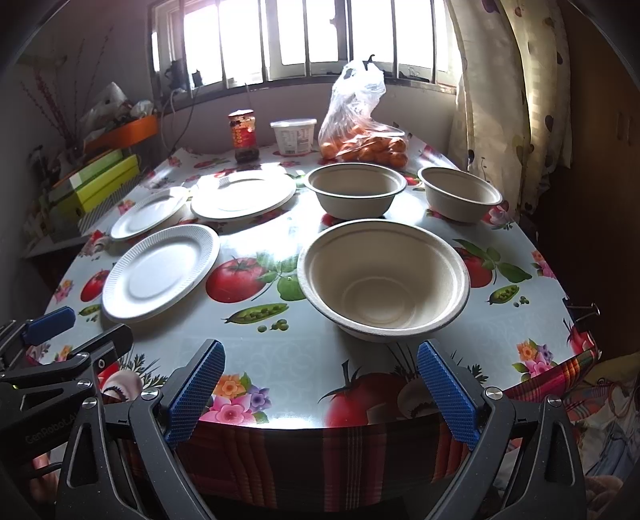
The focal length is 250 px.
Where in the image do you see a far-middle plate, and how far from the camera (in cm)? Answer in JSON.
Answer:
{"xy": [243, 194], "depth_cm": 39.8}

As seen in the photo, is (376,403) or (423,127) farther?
(423,127)

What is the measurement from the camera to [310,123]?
52.9 cm

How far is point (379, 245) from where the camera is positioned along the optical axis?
0.227 metres

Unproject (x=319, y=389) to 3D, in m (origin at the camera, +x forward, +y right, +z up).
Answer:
(0.155, 0.000, -0.081)

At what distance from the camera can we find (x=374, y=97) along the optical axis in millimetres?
371

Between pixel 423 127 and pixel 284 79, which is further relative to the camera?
pixel 423 127

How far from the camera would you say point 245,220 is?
33.3cm

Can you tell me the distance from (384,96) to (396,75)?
0.099 meters

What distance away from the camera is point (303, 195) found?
384mm

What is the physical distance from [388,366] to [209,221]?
315 mm

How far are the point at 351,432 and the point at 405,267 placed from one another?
15.1 cm

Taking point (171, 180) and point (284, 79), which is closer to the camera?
point (171, 180)

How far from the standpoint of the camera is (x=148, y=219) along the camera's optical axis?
38.1 cm

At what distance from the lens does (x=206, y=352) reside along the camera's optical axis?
0.094m

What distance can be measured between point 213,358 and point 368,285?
15.9cm

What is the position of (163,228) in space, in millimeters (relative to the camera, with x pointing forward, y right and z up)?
(346, -260, 71)

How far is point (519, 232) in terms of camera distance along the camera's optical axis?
10.62 inches
